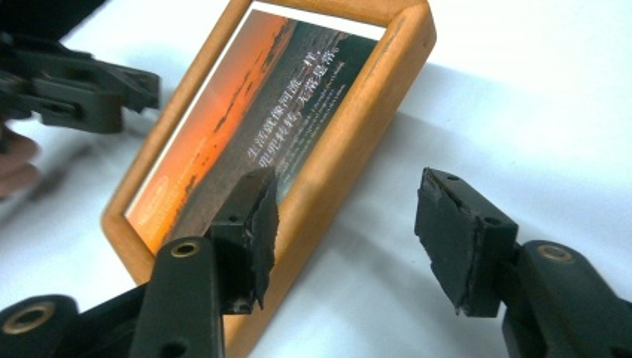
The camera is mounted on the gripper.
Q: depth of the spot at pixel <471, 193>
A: Around 0.083 meters
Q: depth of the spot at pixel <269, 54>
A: Around 0.165 meters
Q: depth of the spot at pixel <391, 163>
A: Around 0.163 meters
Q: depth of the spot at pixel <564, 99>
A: Around 0.147 meters
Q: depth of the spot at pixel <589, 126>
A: Around 0.138 meters
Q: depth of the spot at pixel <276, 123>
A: Around 0.151 meters
